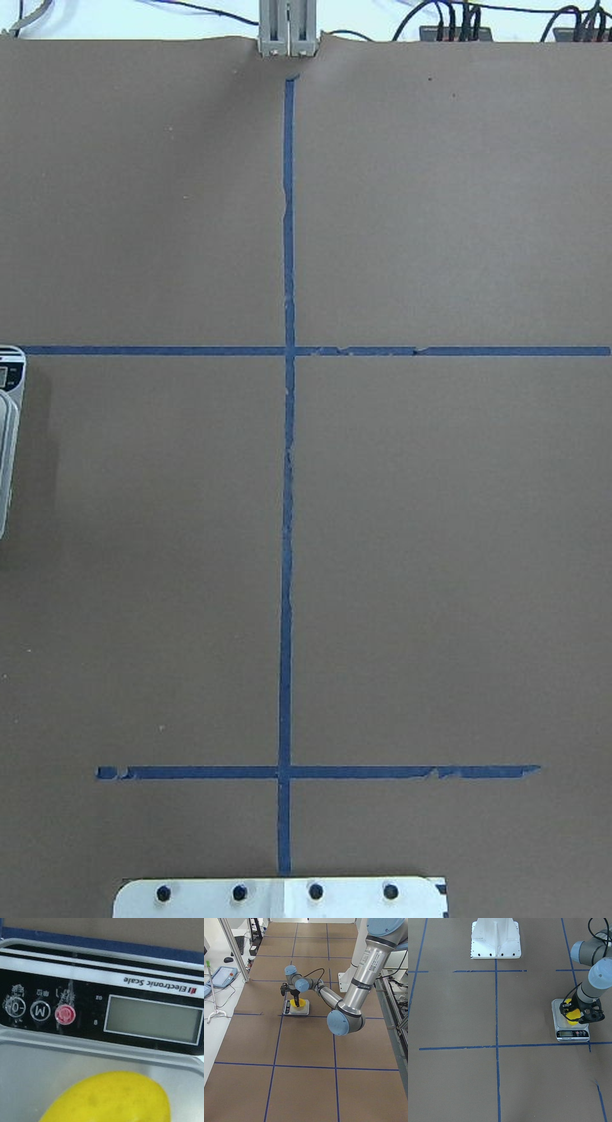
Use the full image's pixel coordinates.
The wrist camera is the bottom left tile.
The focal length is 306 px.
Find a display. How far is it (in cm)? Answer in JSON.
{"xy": [153, 1020], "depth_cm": 17.6}
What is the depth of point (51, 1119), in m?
0.147
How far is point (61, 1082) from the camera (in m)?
0.168
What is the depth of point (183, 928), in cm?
18.7
